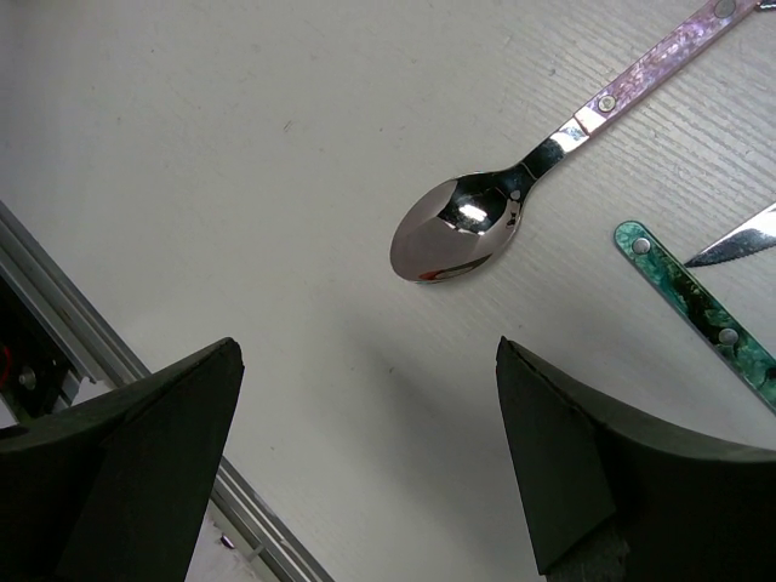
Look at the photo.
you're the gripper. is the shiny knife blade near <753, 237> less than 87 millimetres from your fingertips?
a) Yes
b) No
b
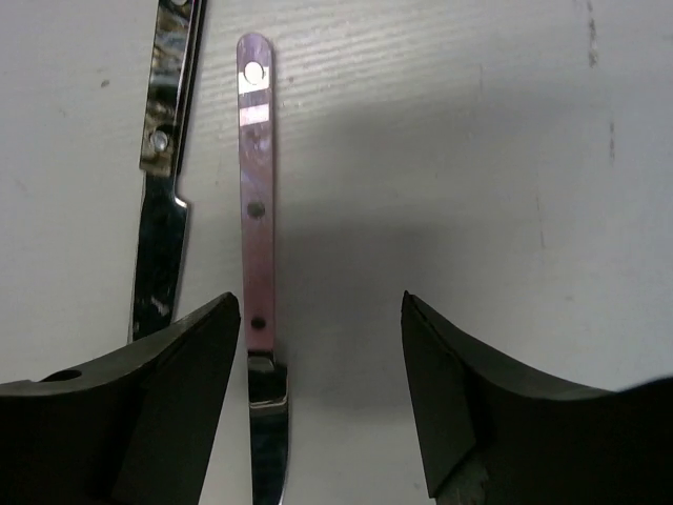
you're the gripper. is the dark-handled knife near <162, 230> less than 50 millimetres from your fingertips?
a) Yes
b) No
b
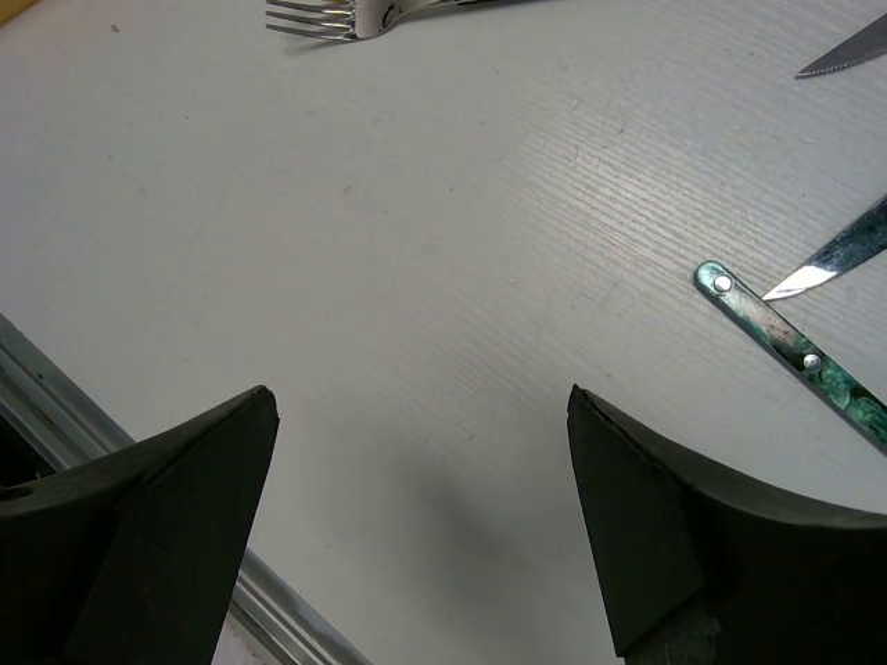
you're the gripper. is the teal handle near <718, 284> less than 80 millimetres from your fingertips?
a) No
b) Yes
a
